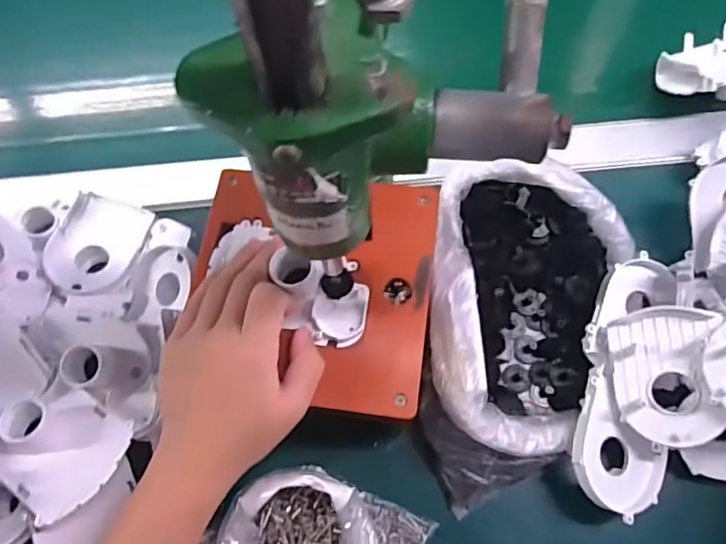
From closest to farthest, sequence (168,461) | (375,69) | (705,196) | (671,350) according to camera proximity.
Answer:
1. (375,69)
2. (168,461)
3. (671,350)
4. (705,196)

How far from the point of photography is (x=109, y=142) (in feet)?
2.140

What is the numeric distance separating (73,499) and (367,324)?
7.73 inches

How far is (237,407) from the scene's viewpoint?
0.312m

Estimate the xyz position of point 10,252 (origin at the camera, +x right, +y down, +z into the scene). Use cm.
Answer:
(-24.8, -1.3, 40.4)

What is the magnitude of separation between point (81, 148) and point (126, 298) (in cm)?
30.1

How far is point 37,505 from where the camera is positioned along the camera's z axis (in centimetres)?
32.9

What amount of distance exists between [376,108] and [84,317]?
0.969 ft

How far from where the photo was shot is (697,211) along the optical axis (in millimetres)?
401

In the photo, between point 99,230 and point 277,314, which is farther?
point 99,230

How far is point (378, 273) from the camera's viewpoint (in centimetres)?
36.6

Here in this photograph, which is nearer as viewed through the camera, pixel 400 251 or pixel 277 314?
pixel 277 314

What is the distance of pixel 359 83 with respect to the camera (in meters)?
0.179

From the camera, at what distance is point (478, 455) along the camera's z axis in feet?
1.189

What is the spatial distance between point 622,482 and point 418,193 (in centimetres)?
22.1

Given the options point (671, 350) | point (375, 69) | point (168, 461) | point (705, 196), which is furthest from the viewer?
point (705, 196)

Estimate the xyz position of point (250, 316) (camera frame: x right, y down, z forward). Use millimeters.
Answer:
(-62, 24, 315)

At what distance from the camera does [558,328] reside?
0.408m

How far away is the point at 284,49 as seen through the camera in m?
0.156

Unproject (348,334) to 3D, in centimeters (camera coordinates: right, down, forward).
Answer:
(-0.9, 3.8, 34.8)

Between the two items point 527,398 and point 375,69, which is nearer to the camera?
point 375,69

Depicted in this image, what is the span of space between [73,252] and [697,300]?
0.433m

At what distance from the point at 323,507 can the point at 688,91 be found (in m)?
0.407
